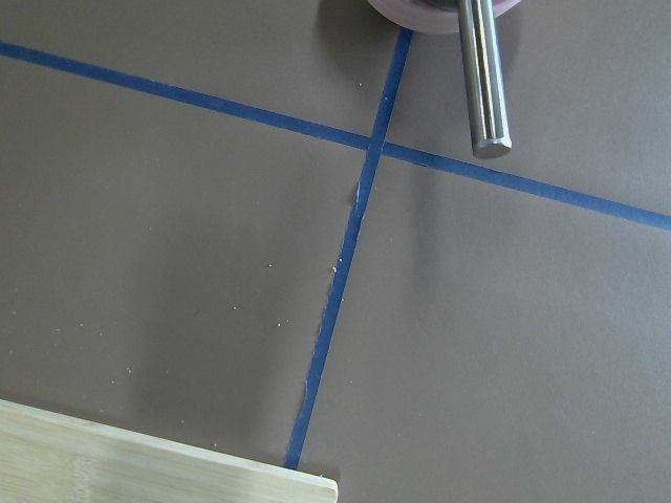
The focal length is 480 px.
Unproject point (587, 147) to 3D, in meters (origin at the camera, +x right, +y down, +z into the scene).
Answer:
(0.186, -0.076, 0.359)

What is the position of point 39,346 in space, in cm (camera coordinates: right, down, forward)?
(-21.4, 6.9, 34.7)

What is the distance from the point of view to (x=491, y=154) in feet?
0.807

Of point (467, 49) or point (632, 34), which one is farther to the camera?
point (632, 34)

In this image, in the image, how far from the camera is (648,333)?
0.353m

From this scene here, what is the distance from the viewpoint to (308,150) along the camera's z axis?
357 mm

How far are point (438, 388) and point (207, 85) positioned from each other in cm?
27.9

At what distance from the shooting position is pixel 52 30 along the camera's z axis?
35.9 cm

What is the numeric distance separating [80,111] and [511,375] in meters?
0.369

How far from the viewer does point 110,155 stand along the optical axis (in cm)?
35.5

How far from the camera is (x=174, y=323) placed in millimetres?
350

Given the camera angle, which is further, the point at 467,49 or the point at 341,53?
the point at 341,53

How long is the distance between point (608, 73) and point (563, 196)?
10.0cm

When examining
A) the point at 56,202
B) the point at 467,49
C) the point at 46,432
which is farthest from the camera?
the point at 56,202

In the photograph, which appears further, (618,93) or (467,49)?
(618,93)

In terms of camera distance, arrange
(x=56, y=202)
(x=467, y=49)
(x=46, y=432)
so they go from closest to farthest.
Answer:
(x=467, y=49) < (x=46, y=432) < (x=56, y=202)

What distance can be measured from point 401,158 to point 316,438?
212 millimetres

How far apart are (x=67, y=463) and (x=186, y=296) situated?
136 mm

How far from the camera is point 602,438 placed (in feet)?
1.144

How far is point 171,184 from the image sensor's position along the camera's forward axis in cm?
35.4

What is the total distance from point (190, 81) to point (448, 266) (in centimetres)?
23.4

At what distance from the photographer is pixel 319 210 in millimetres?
355

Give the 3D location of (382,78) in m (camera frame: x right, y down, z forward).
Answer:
(0.034, -0.128, 0.360)
